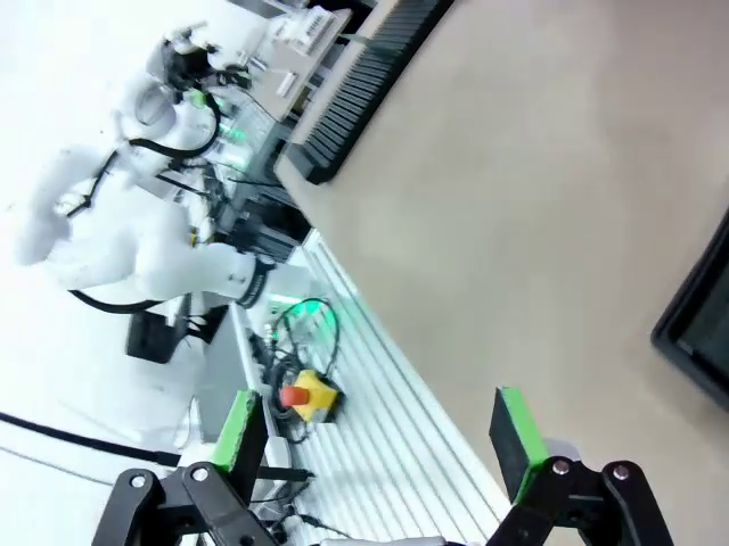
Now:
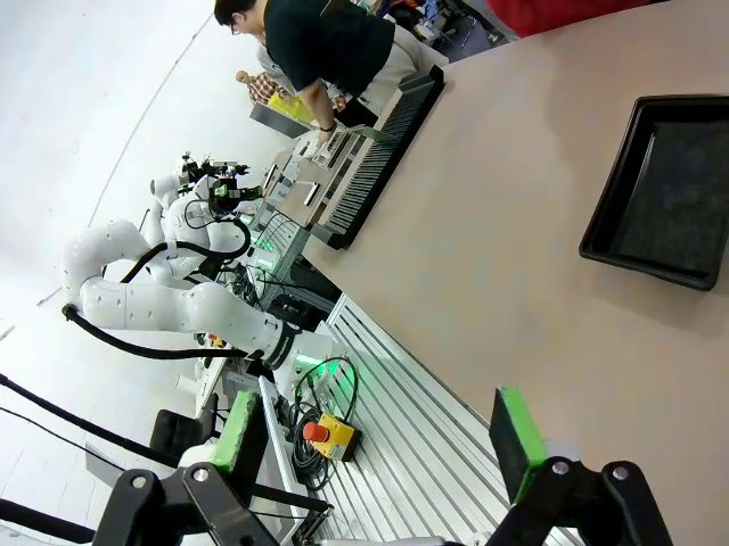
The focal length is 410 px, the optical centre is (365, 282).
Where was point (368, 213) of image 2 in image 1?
[354, 142]
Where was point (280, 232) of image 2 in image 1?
[254, 124]
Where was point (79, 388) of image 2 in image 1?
[52, 295]
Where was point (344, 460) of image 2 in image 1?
[325, 421]
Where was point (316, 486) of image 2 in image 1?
[295, 439]
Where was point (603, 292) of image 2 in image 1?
[663, 387]
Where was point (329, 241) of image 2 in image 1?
[309, 176]
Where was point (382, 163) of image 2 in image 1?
[375, 79]
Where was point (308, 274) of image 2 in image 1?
hidden
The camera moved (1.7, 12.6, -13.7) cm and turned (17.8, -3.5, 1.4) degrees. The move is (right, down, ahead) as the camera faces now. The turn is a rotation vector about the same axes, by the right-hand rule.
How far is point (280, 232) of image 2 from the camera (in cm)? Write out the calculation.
In image 1: (254, 124)
Lens distortion: too large to triangulate
Depth ≈ 240.1 cm
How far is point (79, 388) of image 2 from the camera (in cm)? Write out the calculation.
In image 1: (52, 295)
Lens distortion: too large to triangulate
Depth ≈ 308.0 cm
